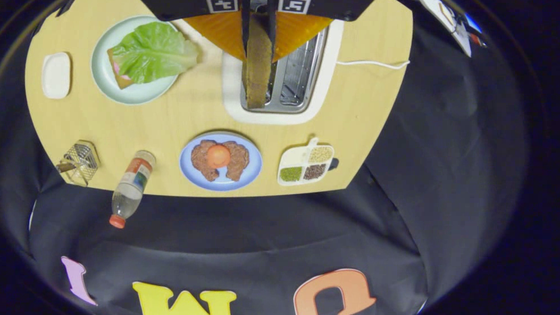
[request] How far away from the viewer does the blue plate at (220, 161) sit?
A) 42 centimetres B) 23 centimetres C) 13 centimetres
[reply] A
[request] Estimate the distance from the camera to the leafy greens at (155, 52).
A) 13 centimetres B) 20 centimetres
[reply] B
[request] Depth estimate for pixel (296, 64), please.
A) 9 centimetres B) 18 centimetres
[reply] B
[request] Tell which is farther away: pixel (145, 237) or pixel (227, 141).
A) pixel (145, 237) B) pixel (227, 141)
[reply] A
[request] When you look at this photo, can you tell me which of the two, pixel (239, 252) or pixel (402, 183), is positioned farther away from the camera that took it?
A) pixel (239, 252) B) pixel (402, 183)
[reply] B
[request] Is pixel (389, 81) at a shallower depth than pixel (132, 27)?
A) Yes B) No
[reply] B
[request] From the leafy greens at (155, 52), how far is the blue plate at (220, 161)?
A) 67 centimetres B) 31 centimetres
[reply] B
